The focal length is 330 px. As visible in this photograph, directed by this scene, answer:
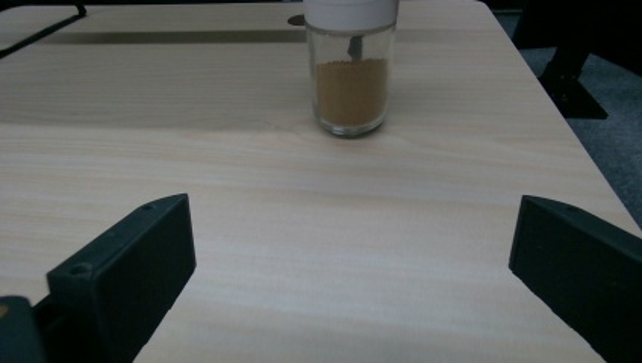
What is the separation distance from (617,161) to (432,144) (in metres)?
1.212

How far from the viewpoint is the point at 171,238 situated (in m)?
0.078

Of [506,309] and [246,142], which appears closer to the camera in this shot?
[506,309]

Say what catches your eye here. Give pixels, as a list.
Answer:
- white lid [352,12]

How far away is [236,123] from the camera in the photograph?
0.853 feet

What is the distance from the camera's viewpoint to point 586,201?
7.20 inches

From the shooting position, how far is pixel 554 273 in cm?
7.9

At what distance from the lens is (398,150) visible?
0.224m

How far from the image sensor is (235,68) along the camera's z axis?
1.090 ft

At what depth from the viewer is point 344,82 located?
21.0 centimetres

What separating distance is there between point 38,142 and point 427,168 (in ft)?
0.965

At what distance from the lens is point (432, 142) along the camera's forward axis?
0.228 m

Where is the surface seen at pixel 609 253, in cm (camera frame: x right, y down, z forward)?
(5.9, 1.4, 6.6)

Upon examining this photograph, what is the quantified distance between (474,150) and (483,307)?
4.42 inches

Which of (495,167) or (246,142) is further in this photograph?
(246,142)

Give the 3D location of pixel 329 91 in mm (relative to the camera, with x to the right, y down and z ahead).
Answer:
(6, -61, 218)

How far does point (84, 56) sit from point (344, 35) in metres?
0.354

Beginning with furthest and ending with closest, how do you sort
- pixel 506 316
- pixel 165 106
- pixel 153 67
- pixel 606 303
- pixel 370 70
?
pixel 153 67
pixel 165 106
pixel 370 70
pixel 506 316
pixel 606 303
